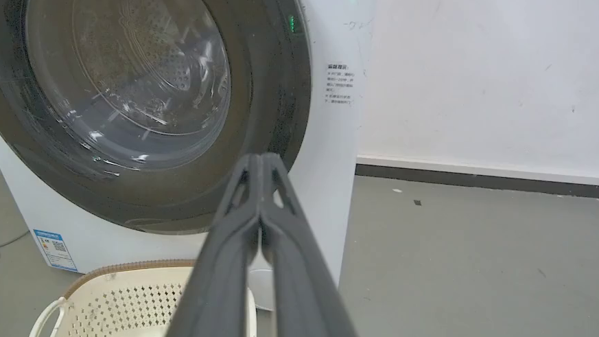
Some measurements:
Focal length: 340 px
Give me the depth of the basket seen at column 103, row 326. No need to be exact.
57 cm
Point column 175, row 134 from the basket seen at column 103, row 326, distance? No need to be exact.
37 cm
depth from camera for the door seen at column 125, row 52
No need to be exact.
44 cm
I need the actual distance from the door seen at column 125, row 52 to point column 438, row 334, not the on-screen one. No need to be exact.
71 cm
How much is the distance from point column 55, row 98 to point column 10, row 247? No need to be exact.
55 cm
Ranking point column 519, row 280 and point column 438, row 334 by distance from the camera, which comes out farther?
point column 519, row 280
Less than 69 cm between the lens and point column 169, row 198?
yes
